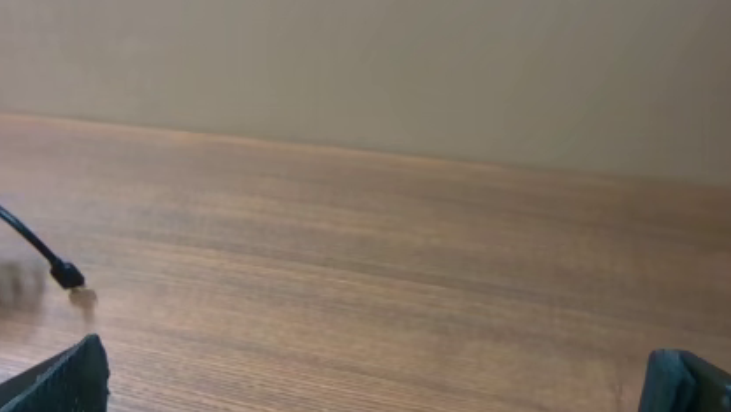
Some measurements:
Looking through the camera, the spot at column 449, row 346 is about thirty-seven centimetres away.
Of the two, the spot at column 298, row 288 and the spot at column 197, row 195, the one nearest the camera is the spot at column 298, row 288.
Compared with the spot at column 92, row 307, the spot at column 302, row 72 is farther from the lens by twenty-three centimetres.
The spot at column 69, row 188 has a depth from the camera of fifty-six centimetres.
